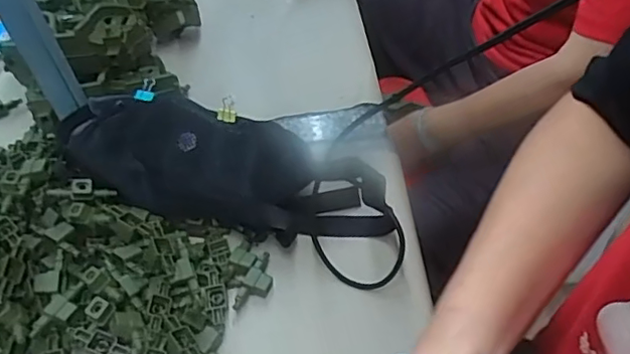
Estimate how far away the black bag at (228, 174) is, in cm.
64.0
